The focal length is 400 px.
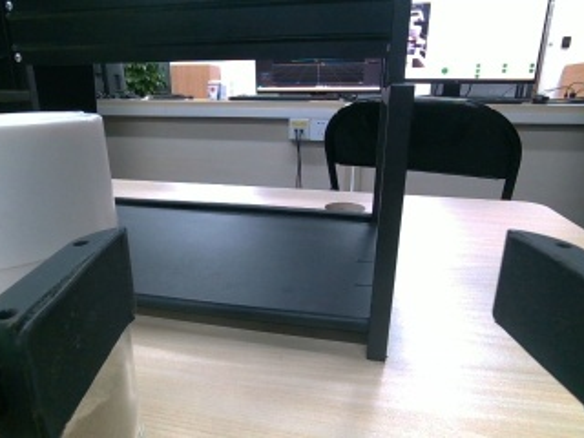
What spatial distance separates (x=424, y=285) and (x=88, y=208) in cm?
26.2

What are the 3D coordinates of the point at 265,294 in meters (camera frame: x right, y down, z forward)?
(-0.017, 0.049, 0.256)

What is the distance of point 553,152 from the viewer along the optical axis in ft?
4.892

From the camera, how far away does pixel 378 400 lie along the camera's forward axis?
0.615ft

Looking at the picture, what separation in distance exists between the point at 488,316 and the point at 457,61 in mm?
1719

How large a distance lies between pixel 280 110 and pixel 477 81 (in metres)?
0.855

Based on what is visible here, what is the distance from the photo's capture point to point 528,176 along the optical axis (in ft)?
5.029

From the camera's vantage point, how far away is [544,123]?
146.9 cm

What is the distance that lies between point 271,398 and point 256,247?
0.539 feet

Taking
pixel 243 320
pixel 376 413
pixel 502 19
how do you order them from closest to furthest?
pixel 376 413 < pixel 243 320 < pixel 502 19

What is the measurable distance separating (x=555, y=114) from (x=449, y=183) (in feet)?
1.386

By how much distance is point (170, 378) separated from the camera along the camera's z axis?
0.196m

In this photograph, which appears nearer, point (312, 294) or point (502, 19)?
point (312, 294)

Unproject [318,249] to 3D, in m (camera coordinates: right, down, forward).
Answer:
(0.022, 0.025, 0.335)

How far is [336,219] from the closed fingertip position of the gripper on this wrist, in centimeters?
30.9

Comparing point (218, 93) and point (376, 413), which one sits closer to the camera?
point (376, 413)

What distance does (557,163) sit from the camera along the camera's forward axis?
1.499 metres

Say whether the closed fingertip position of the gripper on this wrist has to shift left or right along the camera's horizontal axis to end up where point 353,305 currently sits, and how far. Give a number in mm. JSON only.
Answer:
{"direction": "right", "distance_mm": 32}

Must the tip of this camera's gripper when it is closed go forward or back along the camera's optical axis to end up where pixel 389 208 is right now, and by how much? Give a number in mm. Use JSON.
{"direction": "forward", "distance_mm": 70}

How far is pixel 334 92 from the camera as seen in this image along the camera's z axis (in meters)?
1.907

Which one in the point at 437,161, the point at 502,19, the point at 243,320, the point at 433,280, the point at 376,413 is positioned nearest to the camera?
the point at 376,413

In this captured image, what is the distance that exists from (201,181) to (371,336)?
166.3 centimetres

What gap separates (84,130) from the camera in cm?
10.4

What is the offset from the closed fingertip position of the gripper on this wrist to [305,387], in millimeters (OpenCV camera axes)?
(2, 76, 82)

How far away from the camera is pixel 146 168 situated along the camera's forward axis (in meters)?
1.820

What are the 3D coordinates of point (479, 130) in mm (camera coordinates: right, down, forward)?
(419, -199, 904)

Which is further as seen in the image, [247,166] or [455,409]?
[247,166]
